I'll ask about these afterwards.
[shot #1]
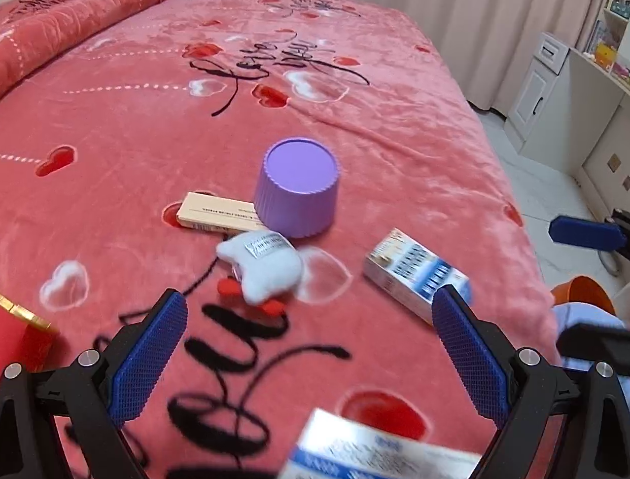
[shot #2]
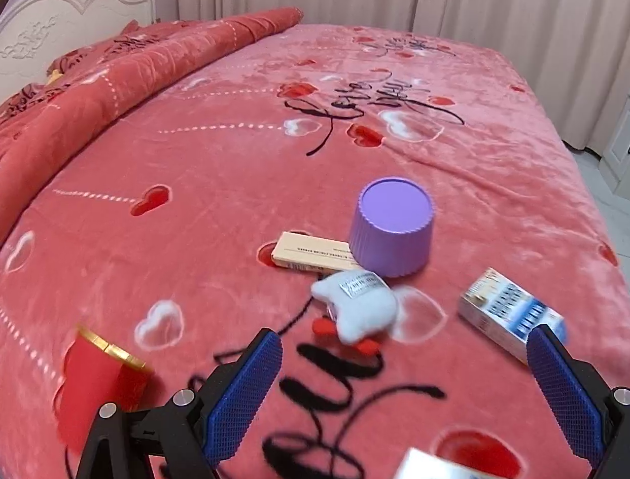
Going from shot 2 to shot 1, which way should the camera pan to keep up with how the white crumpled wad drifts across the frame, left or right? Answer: Left
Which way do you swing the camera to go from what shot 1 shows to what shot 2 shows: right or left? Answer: Left
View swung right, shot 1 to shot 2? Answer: No
